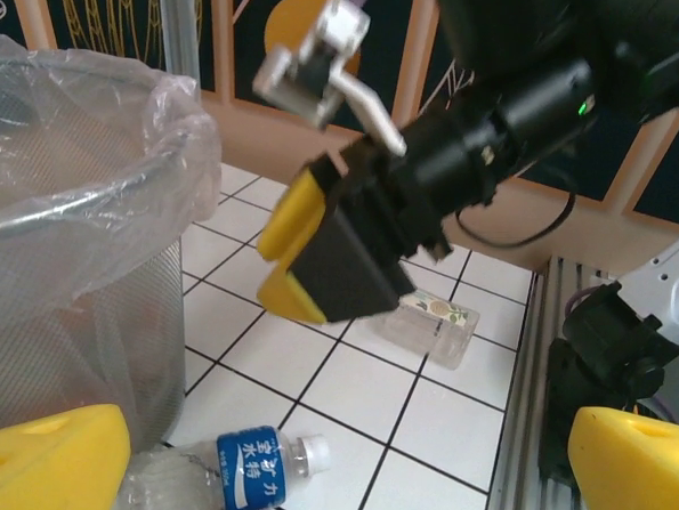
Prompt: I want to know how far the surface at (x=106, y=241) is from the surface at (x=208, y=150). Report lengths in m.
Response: Looks like 0.086 metres.

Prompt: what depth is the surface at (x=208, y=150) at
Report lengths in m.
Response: Maybe 0.276 metres.

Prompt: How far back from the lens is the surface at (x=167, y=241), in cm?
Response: Roughly 27.2 centimetres.

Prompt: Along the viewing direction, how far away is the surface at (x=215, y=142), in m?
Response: Depth: 0.286 metres.

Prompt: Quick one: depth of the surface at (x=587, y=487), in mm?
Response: Close to 88 millimetres.

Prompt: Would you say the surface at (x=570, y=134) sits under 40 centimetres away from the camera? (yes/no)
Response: Yes.

